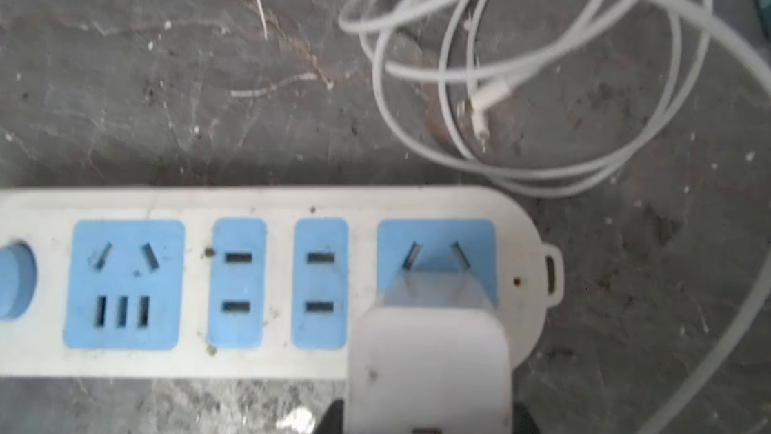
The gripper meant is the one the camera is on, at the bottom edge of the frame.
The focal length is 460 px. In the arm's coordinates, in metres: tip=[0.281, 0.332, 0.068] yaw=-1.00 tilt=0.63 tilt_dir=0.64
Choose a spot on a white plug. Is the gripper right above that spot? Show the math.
White plug: at (432, 373)
Where the gripper would land: (424, 421)
Gap right in the picture ≈ 0.002 m
Gap up in the picture ≈ 0.014 m
Picture right, in the arm's axes = (cos(yaw), sin(yaw)) = (cos(-1.00), sin(-1.00)) = (0.540, -0.841)
Picture up, in the arm's axes = (-sin(yaw), cos(yaw)) = (0.841, 0.540)
Move = gap right × picture right + gap up × picture up = 0.002 × (0.540, -0.841) + 0.014 × (0.841, 0.540) = (0.013, 0.006) m
Goal = tip + move = (0.281, 0.332) + (0.013, 0.006) = (0.294, 0.338) m
Length of the move = √(0.013² + 0.006²) = 0.014 m
Lined up (within 0.02 m)? 0.014 < 0.02, so yes
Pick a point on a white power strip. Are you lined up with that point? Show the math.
White power strip: at (218, 280)
Where the gripper would land: (424, 421)
Gap right in the picture ≈ -0.059 m
Gap up in the picture ≈ 0.025 m
Picture right, in the arm's axes = (cos(yaw), sin(yaw)) = (cos(-1.00), sin(-1.00)) = (0.540, -0.841)
Picture up, in the arm's axes = (-sin(yaw), cos(yaw)) = (0.841, 0.540)
Move = gap right × picture right + gap up × picture up = -0.059 × (0.540, -0.841) + 0.025 × (0.841, 0.540) = (-0.011, 0.063) m
Goal = tip + move = (0.281, 0.332) + (-0.011, 0.063) = (0.270, 0.395) m
Length of the move = √((-0.011)² + 0.063²) = 0.064 m
Lined up (within 0.02 m)? 0.064 ≥ 0.02, so no
